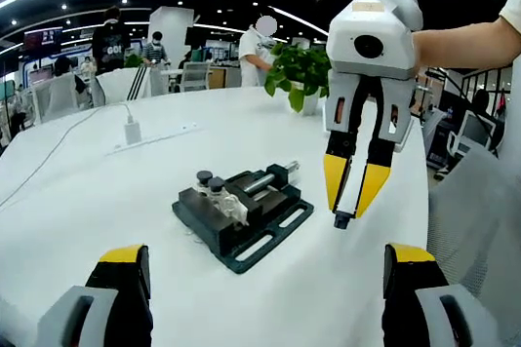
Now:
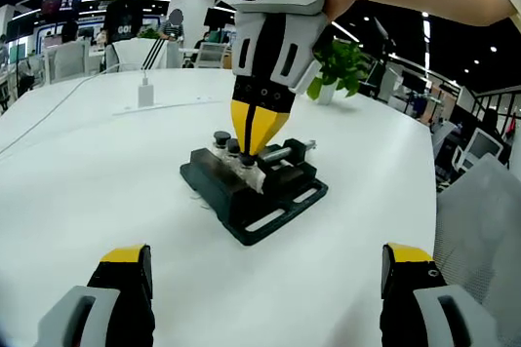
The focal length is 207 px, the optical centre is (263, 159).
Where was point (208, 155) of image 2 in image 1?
[193, 195]
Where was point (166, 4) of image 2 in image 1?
[146, 27]
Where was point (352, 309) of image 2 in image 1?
[341, 321]
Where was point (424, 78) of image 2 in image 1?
hidden
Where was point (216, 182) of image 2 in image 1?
[203, 221]
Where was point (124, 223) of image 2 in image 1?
hidden
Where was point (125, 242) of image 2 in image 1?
hidden
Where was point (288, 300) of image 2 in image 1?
[279, 319]
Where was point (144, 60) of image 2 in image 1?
[129, 91]
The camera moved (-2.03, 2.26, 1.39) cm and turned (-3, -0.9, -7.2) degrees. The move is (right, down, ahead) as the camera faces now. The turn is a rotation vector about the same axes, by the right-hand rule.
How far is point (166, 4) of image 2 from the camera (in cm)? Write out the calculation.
In image 1: (146, 27)
Lens distortion: too large to triangulate
Depth by eye ~ 404.7 cm
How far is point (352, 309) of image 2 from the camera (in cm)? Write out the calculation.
In image 1: (341, 321)
Lens distortion: too large to triangulate
Depth by eye ~ 12.8 cm
